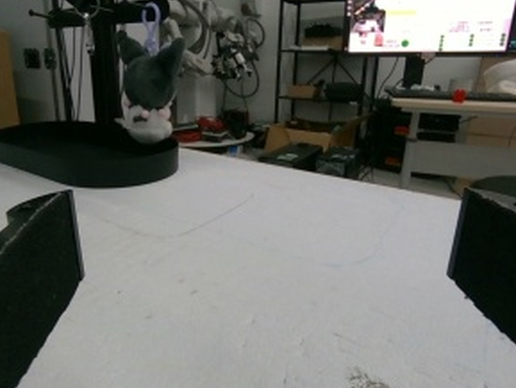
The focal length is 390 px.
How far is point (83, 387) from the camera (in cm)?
16.6
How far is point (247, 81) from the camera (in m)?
3.506
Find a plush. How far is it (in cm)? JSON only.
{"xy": [150, 74], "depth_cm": 44.5}
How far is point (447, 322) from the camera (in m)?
0.208
